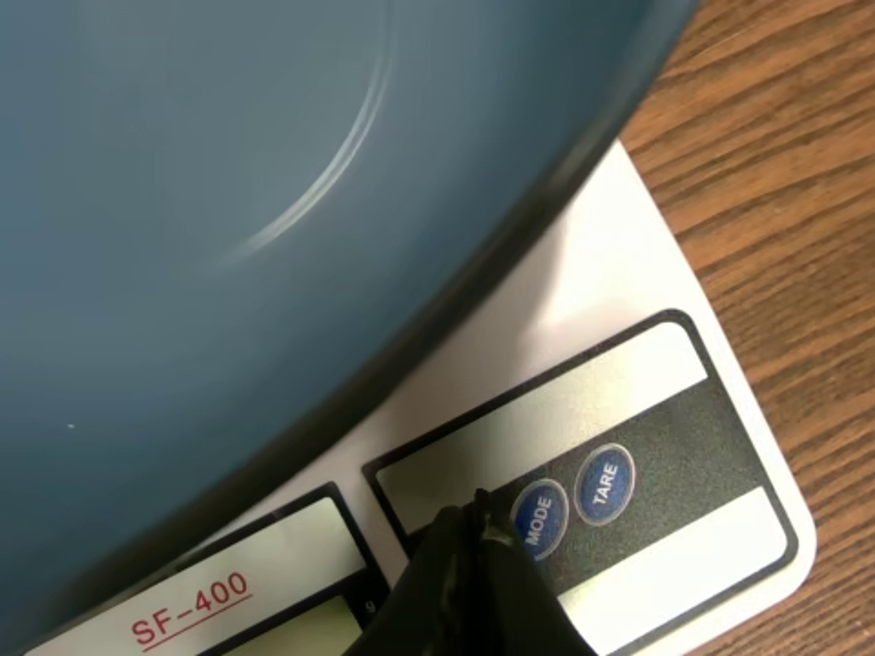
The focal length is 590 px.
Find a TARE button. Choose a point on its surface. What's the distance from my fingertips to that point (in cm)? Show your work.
Where the fingertips would meet: at (475, 538), depth ≈ 9.5 cm
TARE button: at (607, 474), depth ≈ 11.3 cm
Forward = object depth - fingertip depth = 11.3 - 9.5 = 1.8 cm
Right of the fingertips ≈ 2.5 cm
Down from the fingertips ≈ -0.6 cm
Distance = √(forward² + right² + down²) = √(1.8² + 2.5² + (-0.6)²) = 3.1 cm
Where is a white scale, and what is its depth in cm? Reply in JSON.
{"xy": [611, 436], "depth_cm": 11.3}
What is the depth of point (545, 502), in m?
0.112
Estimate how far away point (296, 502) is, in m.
0.110
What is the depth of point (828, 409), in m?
0.133
